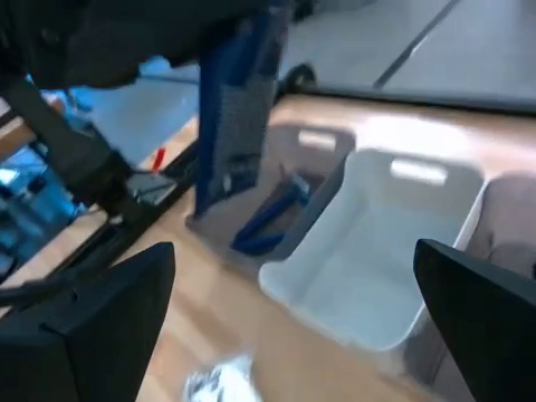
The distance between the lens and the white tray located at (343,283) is 38.3 centimeters.
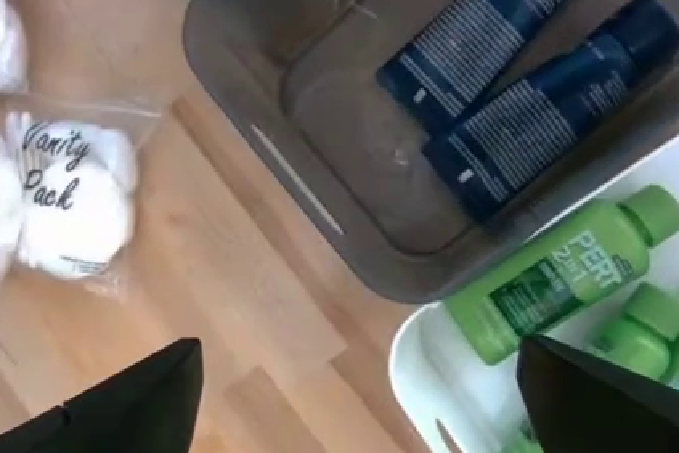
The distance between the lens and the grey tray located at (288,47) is 25.1 centimeters.
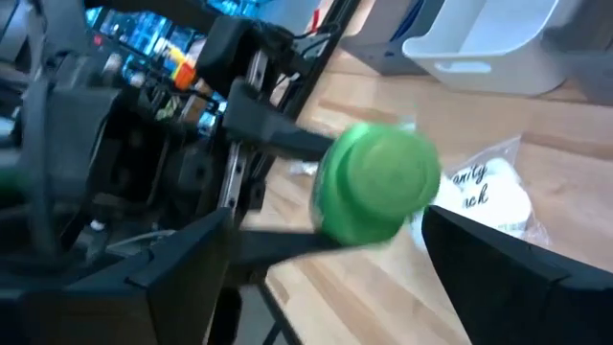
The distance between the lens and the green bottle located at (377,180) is 7.7 centimeters.
